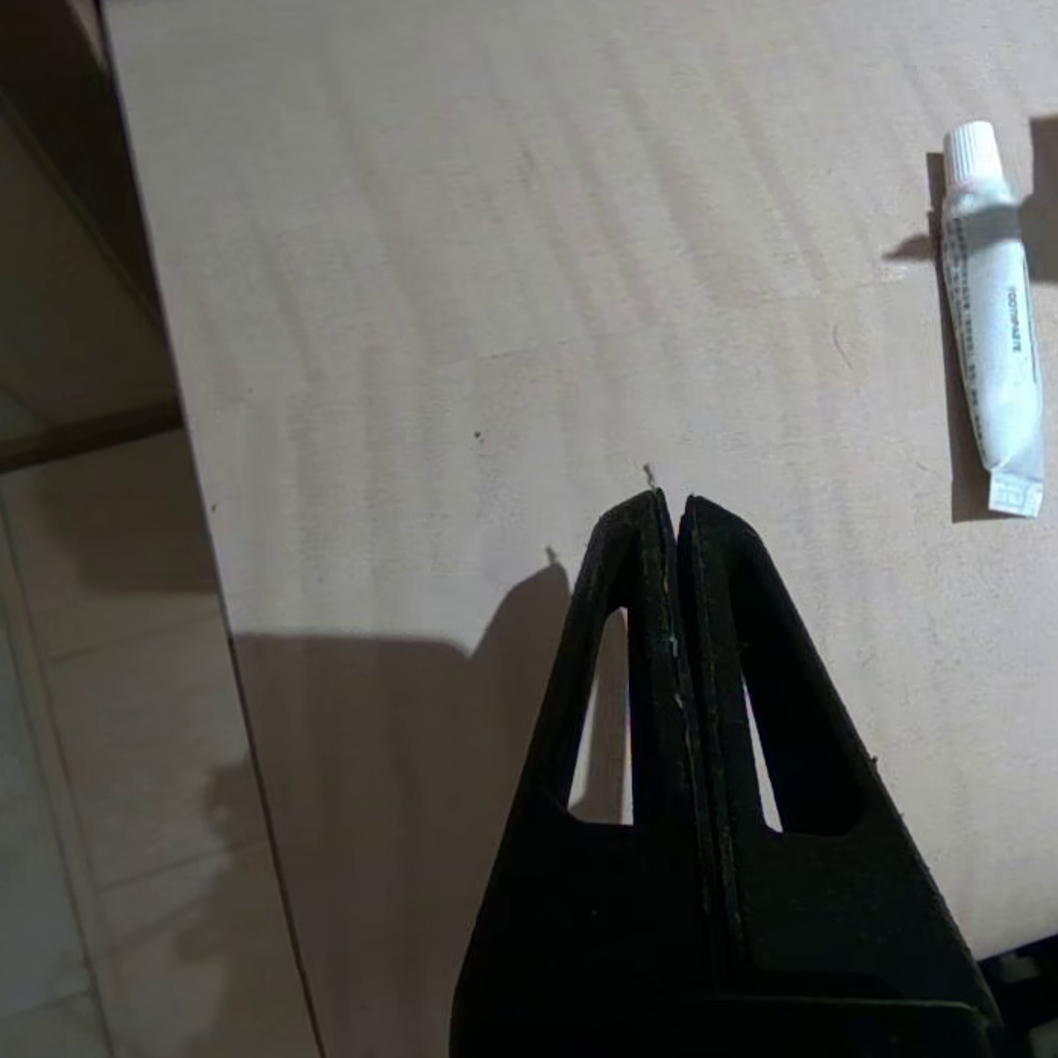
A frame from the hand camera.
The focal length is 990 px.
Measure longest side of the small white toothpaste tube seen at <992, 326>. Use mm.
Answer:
76 millimetres
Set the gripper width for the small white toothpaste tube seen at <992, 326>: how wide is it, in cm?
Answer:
1.4 centimetres
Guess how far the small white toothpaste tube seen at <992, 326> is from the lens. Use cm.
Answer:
17.8 centimetres
